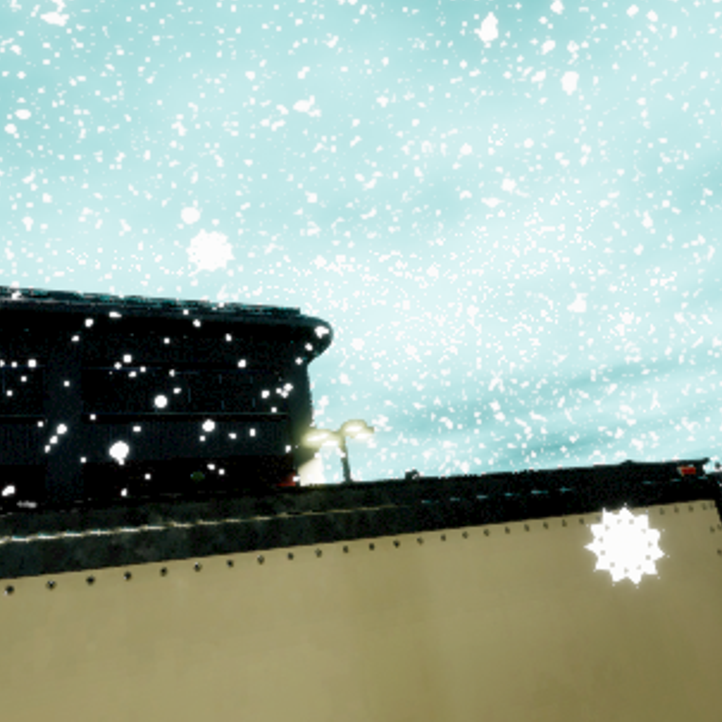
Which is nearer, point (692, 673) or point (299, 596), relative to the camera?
point (299, 596)

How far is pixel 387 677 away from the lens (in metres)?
3.01

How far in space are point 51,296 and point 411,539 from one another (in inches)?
940

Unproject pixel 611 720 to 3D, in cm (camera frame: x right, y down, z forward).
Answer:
(108, 152, 345)

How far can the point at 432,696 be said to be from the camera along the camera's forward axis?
308 cm

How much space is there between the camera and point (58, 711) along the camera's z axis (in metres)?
2.45

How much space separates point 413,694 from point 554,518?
111cm

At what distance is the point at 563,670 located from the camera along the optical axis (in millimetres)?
3423

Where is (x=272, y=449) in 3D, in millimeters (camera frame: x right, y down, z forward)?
(-2996, 2878, 26942)

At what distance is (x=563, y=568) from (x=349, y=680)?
3.99ft

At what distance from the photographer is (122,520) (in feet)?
9.07

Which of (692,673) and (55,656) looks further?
(692,673)

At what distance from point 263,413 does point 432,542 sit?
24209 mm

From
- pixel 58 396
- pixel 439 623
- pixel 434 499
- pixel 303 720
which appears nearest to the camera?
pixel 303 720

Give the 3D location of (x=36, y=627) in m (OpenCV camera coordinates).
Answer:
(-1.00, 0.80, 2.49)

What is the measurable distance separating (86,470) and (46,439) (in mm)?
1503

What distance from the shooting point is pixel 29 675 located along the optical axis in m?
2.44

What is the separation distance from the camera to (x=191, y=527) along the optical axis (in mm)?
2825

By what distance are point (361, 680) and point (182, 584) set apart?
2.50ft

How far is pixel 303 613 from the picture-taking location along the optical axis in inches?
116

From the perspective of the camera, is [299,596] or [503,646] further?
[503,646]

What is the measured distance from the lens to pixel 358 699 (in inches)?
115

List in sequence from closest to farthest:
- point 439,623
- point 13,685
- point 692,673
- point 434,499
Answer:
1. point 13,685
2. point 439,623
3. point 434,499
4. point 692,673
